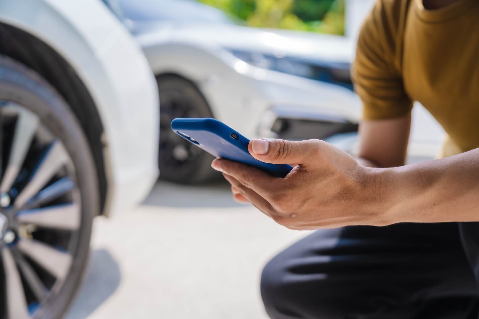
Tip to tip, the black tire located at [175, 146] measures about two feet.
